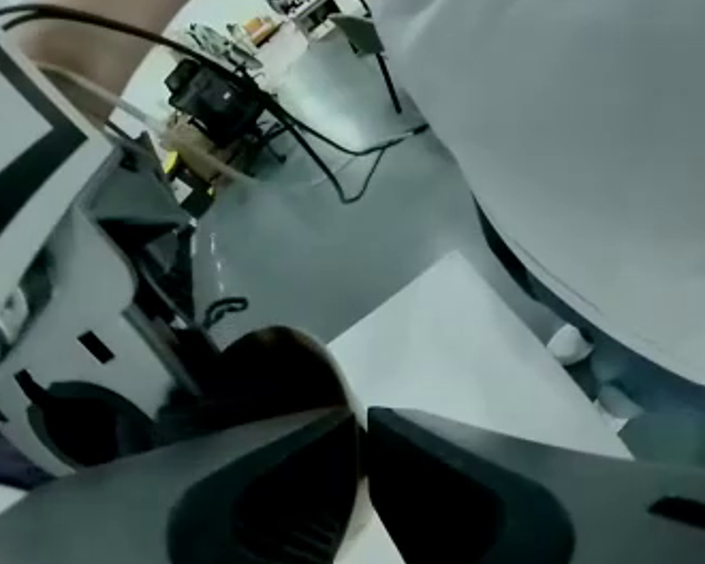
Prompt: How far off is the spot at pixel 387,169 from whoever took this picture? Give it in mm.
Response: Close to 1863 mm.

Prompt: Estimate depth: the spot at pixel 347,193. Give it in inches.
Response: Somewhere near 77.2 in.

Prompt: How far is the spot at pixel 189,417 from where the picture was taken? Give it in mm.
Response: About 85 mm.

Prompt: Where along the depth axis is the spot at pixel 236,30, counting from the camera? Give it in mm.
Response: Its depth is about 3091 mm.

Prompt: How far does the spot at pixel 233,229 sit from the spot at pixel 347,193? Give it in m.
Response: I get 1.036 m.

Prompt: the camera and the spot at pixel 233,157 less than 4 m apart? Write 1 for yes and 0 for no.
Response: 1

